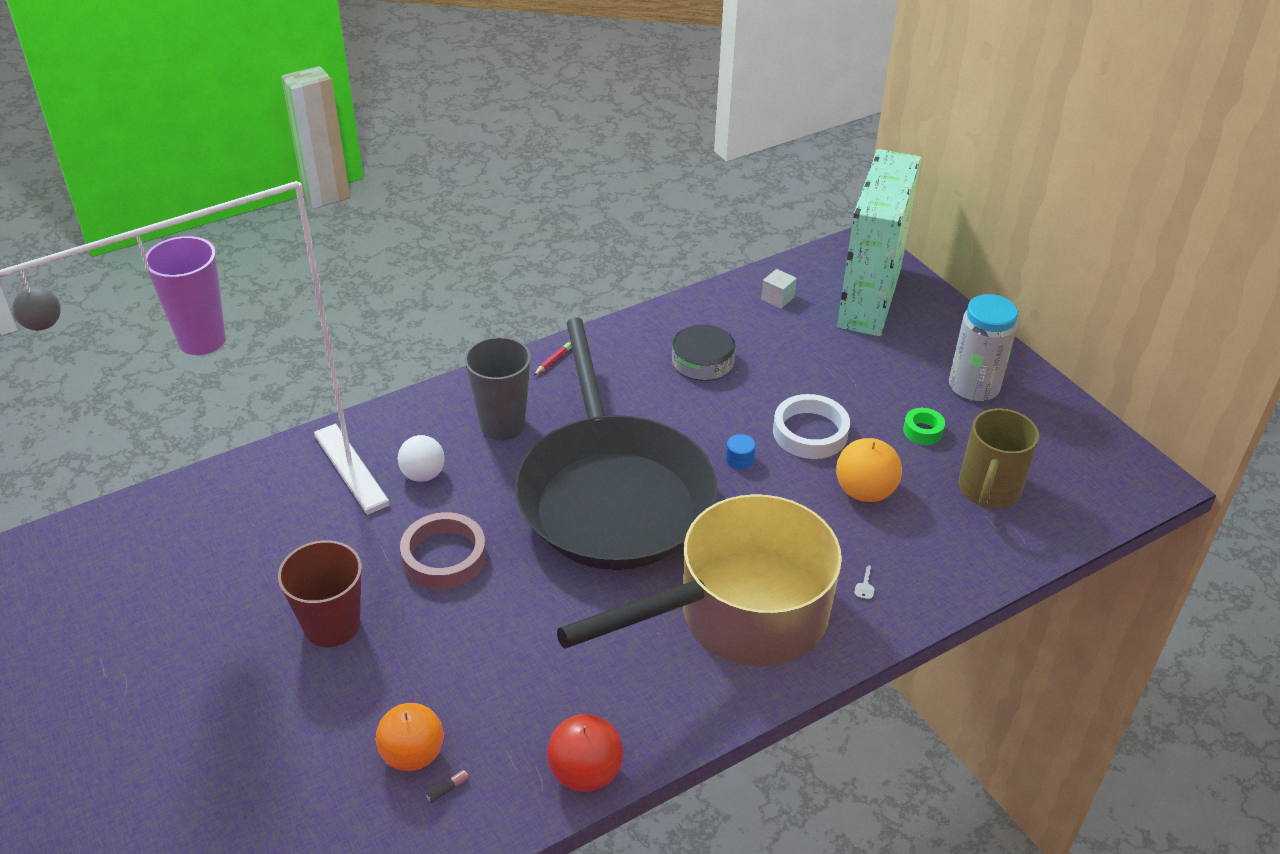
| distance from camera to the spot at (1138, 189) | 1.58 meters. |
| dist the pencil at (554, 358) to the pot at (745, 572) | 0.44 meters. |
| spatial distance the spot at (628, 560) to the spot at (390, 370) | 1.78 meters. |
